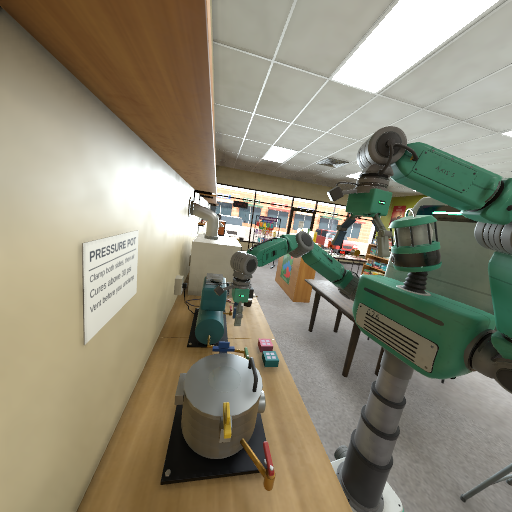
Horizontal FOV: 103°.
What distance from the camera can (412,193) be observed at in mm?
7543

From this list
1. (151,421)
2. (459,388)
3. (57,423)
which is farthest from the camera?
(459,388)

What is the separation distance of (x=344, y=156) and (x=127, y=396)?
5581 mm

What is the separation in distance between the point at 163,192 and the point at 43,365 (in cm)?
69.3

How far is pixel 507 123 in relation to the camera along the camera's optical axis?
2688 mm

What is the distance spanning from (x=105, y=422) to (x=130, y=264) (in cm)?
41.2

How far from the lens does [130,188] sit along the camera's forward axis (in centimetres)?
52.5

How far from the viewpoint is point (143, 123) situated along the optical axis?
0.438 metres

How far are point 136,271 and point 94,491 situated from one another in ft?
1.684

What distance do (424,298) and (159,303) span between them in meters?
1.065

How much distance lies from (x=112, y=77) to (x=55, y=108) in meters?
0.087

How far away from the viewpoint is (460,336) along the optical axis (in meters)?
0.562

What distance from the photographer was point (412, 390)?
2.127 metres

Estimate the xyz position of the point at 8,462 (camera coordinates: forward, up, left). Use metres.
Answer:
(0.257, -0.263, 0.315)

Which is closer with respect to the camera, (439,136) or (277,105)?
(277,105)

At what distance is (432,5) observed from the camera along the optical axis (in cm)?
146.5

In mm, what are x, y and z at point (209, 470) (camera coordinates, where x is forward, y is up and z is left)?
(516, -548, 119)

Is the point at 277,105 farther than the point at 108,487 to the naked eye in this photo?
Yes

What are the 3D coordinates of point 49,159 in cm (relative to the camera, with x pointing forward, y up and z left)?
(27.0, 12.9, 27.6)

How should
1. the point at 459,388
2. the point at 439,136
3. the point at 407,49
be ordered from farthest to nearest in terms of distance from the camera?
1. the point at 439,136
2. the point at 459,388
3. the point at 407,49

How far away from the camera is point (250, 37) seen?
196.6 centimetres

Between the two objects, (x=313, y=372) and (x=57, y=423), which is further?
(x=313, y=372)

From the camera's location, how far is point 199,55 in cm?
22.0
